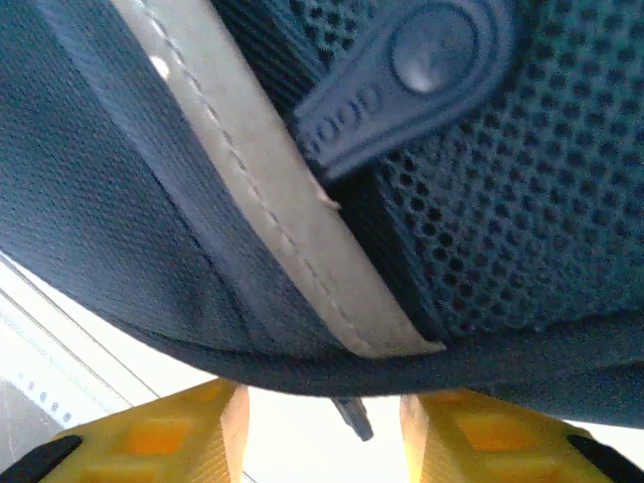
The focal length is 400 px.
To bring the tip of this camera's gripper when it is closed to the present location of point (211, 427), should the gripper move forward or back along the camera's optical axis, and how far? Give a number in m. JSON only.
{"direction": "back", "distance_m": 0.027}

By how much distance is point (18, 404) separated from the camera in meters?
0.304

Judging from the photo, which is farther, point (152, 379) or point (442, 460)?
point (152, 379)

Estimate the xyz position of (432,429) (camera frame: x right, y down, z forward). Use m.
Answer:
(0.019, 0.032, 0.068)

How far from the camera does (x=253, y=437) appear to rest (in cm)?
20.4

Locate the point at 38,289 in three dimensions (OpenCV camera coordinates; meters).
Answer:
(-0.158, 0.024, 0.219)

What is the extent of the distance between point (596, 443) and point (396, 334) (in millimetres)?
35

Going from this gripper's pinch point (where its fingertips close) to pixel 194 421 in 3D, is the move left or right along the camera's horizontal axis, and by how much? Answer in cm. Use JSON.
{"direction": "left", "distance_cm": 2.3}

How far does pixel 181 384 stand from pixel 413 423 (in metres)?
0.161

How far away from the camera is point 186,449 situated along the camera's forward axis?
60mm

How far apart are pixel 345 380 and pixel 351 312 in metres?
0.012

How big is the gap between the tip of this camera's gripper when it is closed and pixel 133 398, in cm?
18.6

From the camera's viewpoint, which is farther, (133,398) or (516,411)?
(133,398)

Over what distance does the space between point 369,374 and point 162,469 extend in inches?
1.39

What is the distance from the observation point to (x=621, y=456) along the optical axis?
0.059m

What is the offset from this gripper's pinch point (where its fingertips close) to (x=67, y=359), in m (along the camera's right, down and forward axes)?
(-0.154, 0.034, 0.144)

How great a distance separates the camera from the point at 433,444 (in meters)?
0.068

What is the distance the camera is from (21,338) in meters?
0.247

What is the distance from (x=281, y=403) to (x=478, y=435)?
0.129 meters

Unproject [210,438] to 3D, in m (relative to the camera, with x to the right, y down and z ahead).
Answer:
(-0.018, 0.031, 0.064)

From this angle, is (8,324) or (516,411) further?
(8,324)

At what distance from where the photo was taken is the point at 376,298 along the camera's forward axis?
71mm

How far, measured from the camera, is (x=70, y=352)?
0.234m

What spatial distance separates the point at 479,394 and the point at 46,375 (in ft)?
0.932

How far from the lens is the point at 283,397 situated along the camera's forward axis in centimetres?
18.2
